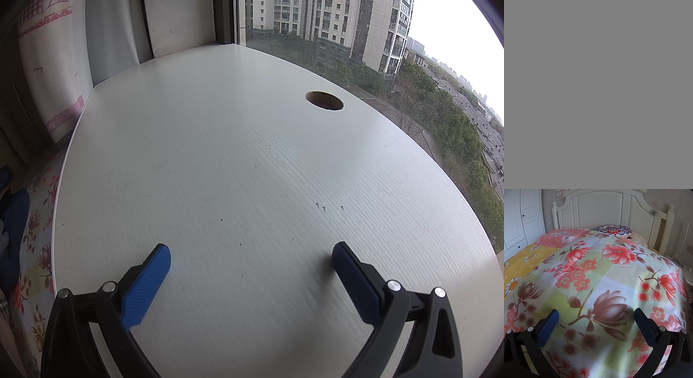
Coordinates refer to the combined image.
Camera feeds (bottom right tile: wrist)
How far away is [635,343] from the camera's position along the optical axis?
0.241 feet

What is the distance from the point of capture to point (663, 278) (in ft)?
0.463

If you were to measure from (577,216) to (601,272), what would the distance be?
1.150 metres

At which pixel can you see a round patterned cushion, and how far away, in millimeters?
(612, 229), 571 millimeters

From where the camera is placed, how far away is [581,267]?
0.497 ft

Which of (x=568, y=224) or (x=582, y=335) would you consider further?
(x=568, y=224)

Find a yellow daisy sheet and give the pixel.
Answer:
(516, 270)

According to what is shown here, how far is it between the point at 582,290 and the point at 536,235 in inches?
71.85

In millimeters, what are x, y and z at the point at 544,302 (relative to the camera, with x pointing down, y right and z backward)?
(26, -74, -107)

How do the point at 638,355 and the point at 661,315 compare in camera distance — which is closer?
the point at 638,355

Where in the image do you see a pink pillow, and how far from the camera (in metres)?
[561, 237], 0.745 metres

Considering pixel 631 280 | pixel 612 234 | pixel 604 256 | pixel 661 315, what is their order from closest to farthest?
pixel 661 315 → pixel 631 280 → pixel 604 256 → pixel 612 234

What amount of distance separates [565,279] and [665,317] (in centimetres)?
16.0

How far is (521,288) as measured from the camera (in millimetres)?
124

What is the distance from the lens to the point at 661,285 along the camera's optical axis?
0.421 feet

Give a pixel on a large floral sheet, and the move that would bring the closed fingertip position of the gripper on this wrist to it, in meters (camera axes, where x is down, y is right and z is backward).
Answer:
(596, 279), offset (-0.043, 0.000, -0.001)

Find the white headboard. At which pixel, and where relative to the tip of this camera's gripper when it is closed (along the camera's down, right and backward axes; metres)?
(603, 209), offset (-0.820, 0.062, -0.581)

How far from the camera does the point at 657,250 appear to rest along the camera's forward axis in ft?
2.455

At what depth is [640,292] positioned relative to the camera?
116mm

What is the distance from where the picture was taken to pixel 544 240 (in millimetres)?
827

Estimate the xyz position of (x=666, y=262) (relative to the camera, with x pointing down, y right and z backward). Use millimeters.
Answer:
(-60, 190, -193)

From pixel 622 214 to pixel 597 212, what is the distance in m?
0.285
